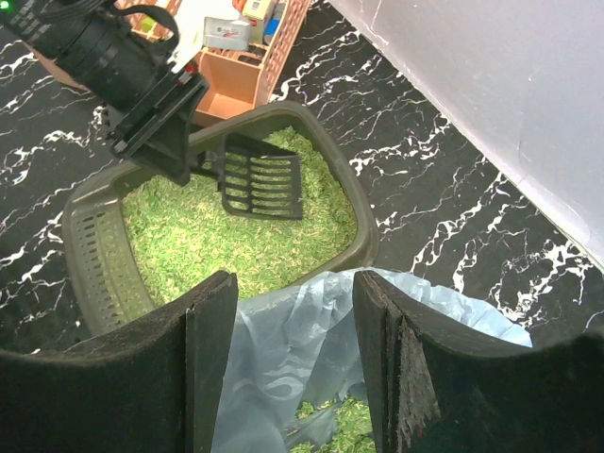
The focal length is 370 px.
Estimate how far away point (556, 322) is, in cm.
50.3
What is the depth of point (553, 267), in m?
0.525
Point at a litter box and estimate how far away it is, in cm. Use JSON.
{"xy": [108, 283], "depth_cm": 41.7}
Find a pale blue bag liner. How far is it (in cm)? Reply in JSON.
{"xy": [294, 346], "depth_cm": 24.3}
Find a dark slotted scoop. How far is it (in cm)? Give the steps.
Pixel: (257, 172)
Endpoints: (243, 215), (255, 139)
Size in pixels = √((255 − 243)² + (215 − 139)²) = 77 px
Actual size ≈ 9.5 cm
Distance from the camera = focal length × actual size / size in pixels = 370 × 9.5 / 77 = 45.6 cm
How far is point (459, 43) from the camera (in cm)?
51.4
